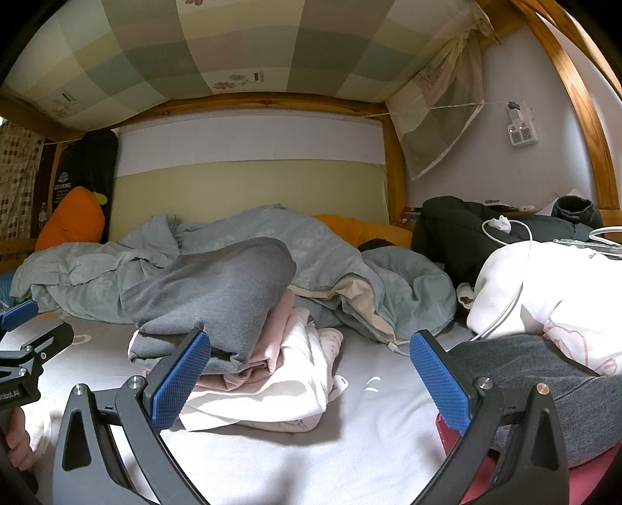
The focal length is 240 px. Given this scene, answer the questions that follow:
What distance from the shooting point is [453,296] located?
15.52 inches

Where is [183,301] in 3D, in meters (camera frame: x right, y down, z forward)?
(-0.112, 0.035, 0.189)

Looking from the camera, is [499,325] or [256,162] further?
[256,162]

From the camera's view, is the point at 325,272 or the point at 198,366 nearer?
the point at 198,366

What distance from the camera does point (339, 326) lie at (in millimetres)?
446

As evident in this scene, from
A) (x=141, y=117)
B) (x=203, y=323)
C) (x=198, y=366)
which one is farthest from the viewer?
(x=141, y=117)

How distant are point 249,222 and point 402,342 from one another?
631 mm

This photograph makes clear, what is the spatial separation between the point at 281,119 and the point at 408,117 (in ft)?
1.953

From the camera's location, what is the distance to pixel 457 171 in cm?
70.2

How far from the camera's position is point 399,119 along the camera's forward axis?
3.006ft

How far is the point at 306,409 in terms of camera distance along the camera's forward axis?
14.5cm

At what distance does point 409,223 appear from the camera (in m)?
0.995

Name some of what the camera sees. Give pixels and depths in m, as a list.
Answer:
- grey garment (218, 295): 0.179 m
- white garment (280, 392): 0.163 m
- pink garment (272, 350): 0.179 m

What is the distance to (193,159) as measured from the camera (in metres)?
0.945

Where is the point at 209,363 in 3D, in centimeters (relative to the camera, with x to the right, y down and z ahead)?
(-7.3, 7.3, 15.2)

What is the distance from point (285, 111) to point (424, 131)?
657 mm

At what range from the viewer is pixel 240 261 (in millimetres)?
230

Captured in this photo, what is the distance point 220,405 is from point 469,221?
1.583 feet
